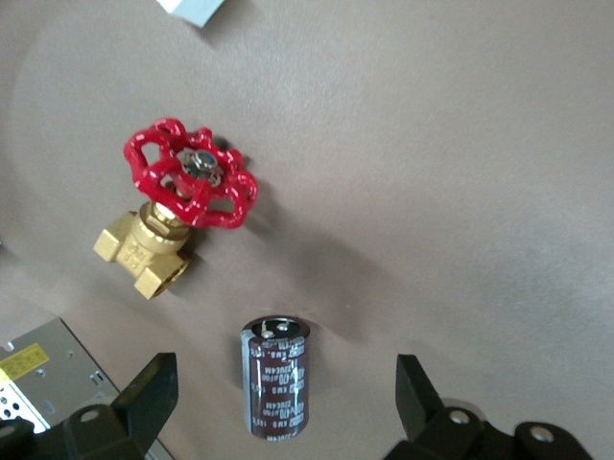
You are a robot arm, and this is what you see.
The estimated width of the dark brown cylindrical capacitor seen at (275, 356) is 3 centimeters.
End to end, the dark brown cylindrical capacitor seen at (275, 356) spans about 5 centimeters.
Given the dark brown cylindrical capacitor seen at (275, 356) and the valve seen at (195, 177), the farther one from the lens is the dark brown cylindrical capacitor.
